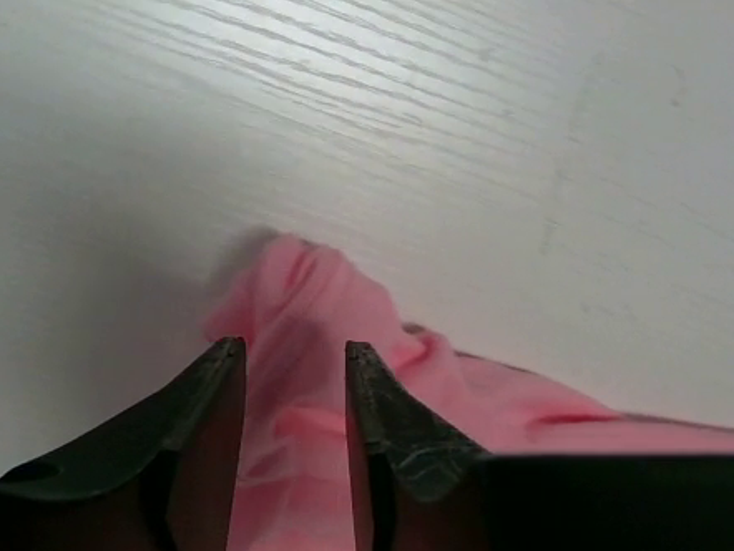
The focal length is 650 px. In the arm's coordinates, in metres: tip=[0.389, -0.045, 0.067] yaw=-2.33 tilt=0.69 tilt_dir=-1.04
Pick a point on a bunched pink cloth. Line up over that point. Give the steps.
Bunched pink cloth: pixel (298, 294)
Where the gripper would land: (266, 305)
Error right in the picture: about 0.009 m
Error up in the picture: about 0.003 m
Picture right, in the arm's axes = (cos(yaw), sin(yaw)) = (cos(-2.33), sin(-2.33)) = (-0.688, -0.725)
Picture up, in the arm's axes = (-sin(yaw), cos(yaw)) = (0.725, -0.688)
Move = error right * picture right + error up * picture up = 0.009 * (-0.688, -0.725) + 0.003 * (0.725, -0.688) = (-0.004, -0.009) m
Target = tip + move = (0.389, -0.045) + (-0.004, -0.009) = (0.385, -0.054) m
Length of the move = sqrt((-0.004)^2 + (-0.009)^2) = 0.010 m
Lined up to begin with (within 0.02 m)? 0.010 < 0.02, so yes
